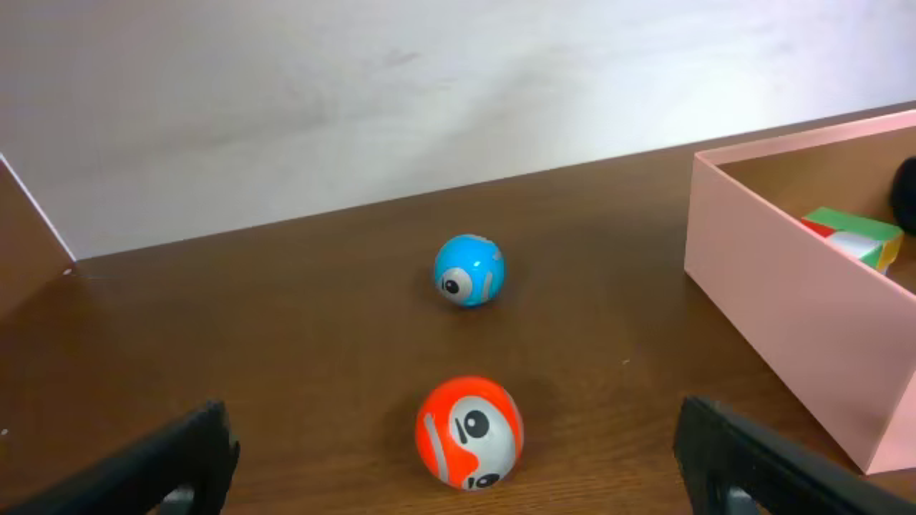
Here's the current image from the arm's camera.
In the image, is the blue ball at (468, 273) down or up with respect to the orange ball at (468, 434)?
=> up
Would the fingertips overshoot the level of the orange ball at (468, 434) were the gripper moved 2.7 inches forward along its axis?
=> Nope
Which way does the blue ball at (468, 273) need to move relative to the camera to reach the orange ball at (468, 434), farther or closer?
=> closer
